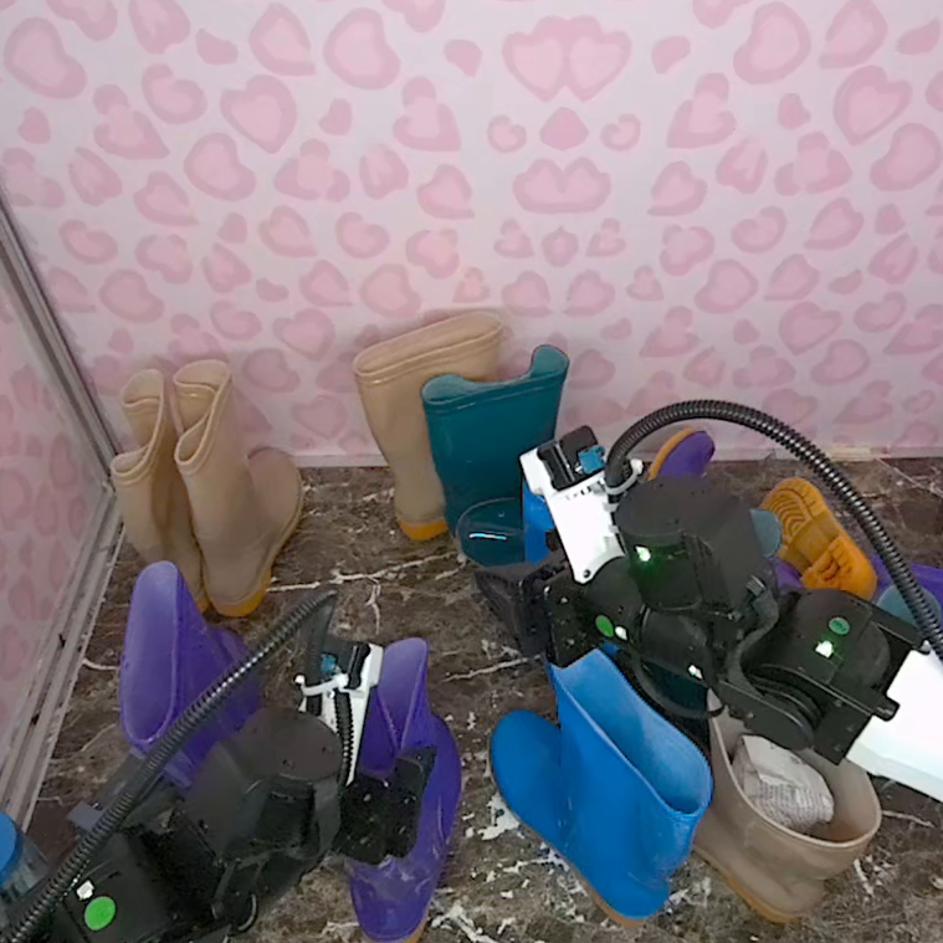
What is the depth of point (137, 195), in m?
0.986
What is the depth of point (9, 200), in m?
0.987
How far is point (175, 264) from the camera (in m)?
1.049
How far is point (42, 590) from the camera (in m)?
1.125
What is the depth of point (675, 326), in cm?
111.9
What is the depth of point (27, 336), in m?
1.070
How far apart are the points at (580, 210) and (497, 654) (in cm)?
49.5
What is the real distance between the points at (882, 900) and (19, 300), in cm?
109.2
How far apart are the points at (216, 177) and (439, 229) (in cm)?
23.7
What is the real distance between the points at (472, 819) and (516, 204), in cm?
64.6
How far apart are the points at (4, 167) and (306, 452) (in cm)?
47.3
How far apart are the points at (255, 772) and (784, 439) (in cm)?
31.5
